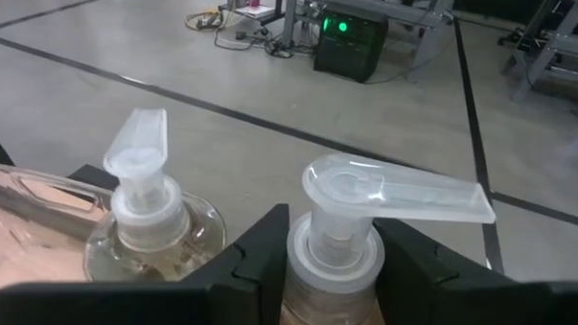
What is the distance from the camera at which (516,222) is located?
1.651 metres

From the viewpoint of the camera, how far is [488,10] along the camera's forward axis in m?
3.625

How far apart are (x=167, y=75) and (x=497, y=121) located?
2.553 meters

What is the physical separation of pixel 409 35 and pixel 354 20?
90.6 cm

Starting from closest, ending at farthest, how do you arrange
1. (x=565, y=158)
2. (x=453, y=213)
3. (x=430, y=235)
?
(x=453, y=213), (x=430, y=235), (x=565, y=158)

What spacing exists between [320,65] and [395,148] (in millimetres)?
1059

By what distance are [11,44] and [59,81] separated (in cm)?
72.0

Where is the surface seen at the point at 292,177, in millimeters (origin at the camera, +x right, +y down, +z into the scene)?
(22, 84, 1696)

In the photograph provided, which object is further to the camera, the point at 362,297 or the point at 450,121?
the point at 450,121

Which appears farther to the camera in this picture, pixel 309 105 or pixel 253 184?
pixel 309 105

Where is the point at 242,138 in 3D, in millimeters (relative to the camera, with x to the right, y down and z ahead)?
(-276, -144, 1883)

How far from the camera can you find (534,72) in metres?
2.549

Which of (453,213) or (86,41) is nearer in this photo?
(453,213)

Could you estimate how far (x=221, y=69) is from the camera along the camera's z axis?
2.459 m

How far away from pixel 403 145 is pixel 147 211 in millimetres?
2080

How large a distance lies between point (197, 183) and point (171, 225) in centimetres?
152.0

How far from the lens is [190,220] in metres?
0.147

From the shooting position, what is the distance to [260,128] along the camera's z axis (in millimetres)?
1972

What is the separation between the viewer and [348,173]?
7.6 cm

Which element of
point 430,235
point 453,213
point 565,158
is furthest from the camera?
point 565,158

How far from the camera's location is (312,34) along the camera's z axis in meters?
2.931

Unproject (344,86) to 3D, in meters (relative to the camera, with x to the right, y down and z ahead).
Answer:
(0.450, -0.611, 2.496)

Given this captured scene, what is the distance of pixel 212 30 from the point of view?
2967mm
